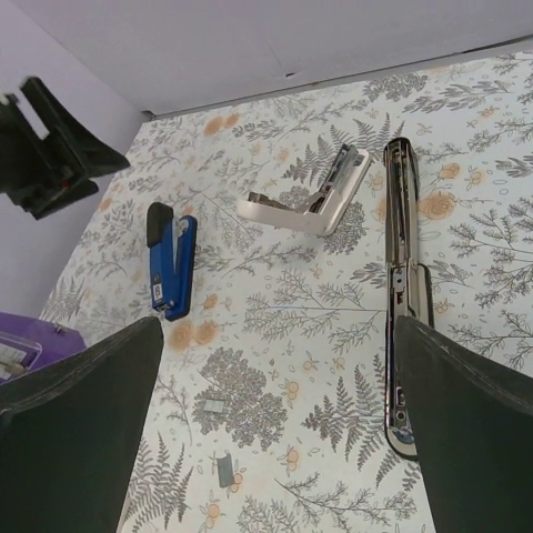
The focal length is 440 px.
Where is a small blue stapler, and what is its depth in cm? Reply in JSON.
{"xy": [171, 235], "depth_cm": 55.7}
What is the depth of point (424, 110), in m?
0.461
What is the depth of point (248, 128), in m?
0.637
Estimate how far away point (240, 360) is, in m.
0.453
